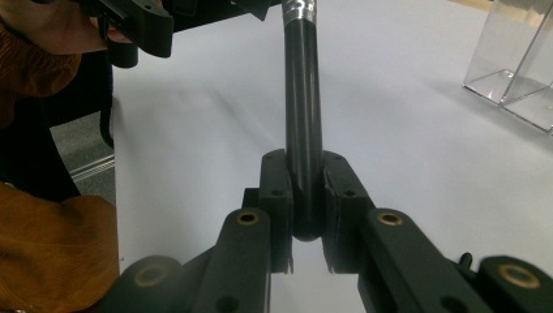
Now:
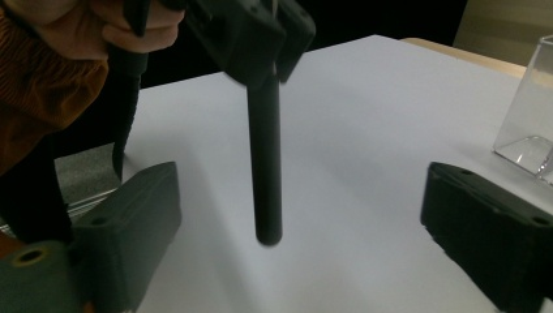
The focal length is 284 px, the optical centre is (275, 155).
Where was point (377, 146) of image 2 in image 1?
[355, 88]
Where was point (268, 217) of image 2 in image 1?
moved
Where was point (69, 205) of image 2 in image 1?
[69, 172]
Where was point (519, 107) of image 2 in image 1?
[487, 39]
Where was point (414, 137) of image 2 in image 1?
[391, 77]
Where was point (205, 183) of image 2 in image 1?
[191, 129]
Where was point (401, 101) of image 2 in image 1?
[382, 44]
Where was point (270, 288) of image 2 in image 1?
hidden
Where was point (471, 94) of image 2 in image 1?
[451, 34]
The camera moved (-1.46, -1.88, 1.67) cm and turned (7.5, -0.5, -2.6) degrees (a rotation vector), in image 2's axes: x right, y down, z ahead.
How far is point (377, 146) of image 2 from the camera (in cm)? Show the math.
Match in image 1: (355, 88)
Lens distortion: small
Without the rotation = (355, 88) rotated by (-7.5, 0.5, 2.6) degrees = (358, 130)
Shift in x = 358 − 377 = -19 px
Pixels from centre = 358 − 275 = 83 px
Depth = (focal length × move right − pixels from centre × move ahead) ÷ shift = (284 × (-1.46) − 83 × 1.67) ÷ (-19) = (-414.64 − 138.61) ÷ (-19) = -553.25 ÷ (-19) = 29.1 cm
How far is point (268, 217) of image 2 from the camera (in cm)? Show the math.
Match in image 1: it moved, so can't triangulate
Depth by eye ≈ 11.7 cm
